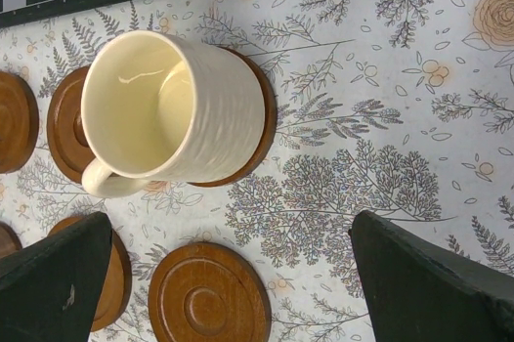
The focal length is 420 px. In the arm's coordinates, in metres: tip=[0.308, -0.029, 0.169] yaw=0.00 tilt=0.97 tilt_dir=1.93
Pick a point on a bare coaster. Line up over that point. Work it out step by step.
Bare coaster: pixel (208, 310)
Going straight down, the gripper lands at: (341, 194)
Error right in the picture ≈ -0.106 m
Error up in the picture ≈ -0.095 m
Picture right, in the arm's axes = (cos(yaw), sin(yaw)) = (cos(0.00), sin(0.00)) = (1.000, 0.000)
Picture up, in the arm's axes = (-sin(yaw), cos(yaw)) = (0.000, 1.000)
Move = error right × picture right + error up × picture up = -0.106 × (1.000, 0.000) + (-0.095) × (0.000, 1.000) = (-0.106, -0.095) m
Goal = tip + move = (0.308, -0.029) + (-0.106, -0.095) = (0.202, -0.124) m
Length of the move = √((-0.106)² + (-0.095)²) = 0.142 m
Lined up to begin with (within 0.02 m)? 0.142 ≥ 0.02, so no
